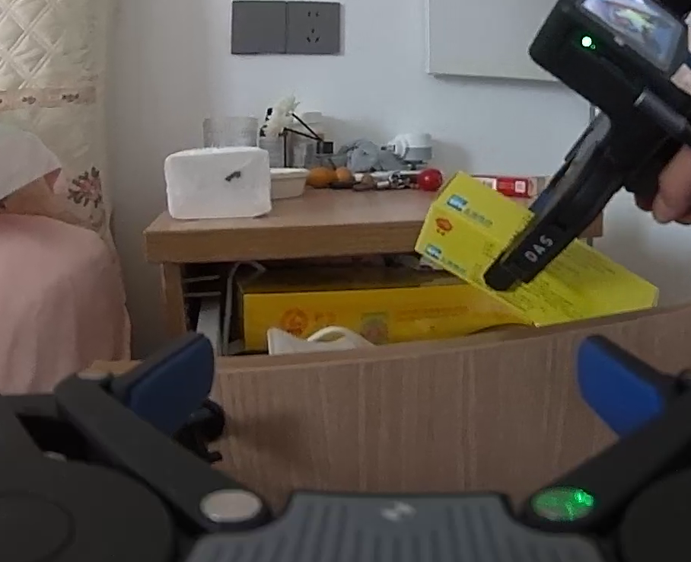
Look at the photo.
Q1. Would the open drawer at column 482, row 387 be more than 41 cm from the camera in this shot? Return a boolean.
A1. False

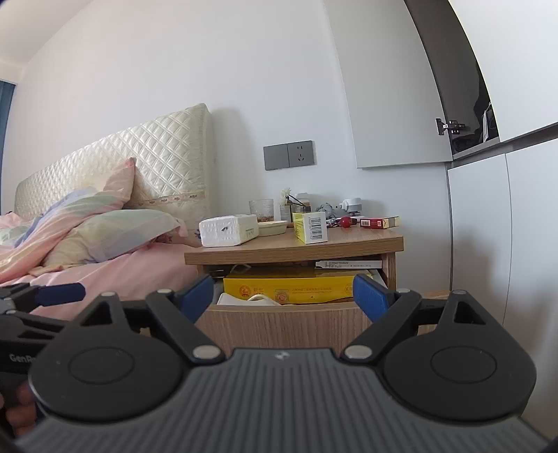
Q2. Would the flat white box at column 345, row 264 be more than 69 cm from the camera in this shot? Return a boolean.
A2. False

